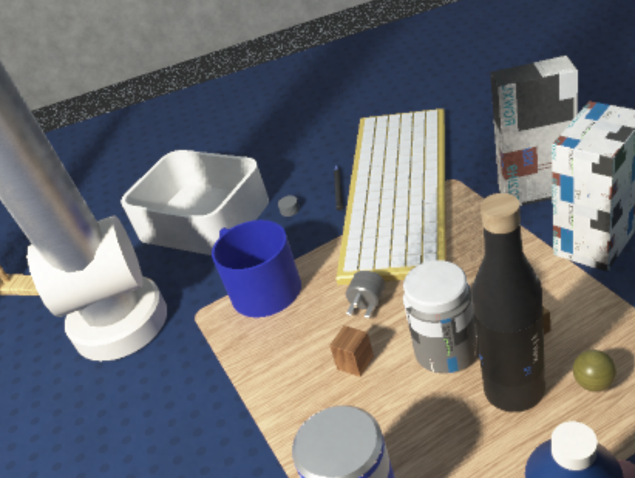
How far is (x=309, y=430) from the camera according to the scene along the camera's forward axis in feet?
1.937

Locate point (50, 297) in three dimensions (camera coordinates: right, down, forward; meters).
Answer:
(-0.287, 0.063, 0.805)

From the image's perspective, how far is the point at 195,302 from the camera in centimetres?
91.1

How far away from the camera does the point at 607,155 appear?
2.296 feet

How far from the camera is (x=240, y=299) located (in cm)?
85.2

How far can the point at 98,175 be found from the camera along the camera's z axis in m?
1.199

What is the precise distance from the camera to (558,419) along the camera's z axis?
667 mm

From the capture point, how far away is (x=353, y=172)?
1024 millimetres

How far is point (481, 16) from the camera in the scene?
1342mm

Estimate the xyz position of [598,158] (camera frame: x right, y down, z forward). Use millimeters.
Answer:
(280, -80, 706)

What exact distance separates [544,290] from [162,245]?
0.515 meters

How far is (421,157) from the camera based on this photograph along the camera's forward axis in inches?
39.77

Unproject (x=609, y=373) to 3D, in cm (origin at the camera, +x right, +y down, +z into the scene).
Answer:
(27.1, 12.5, 65.7)
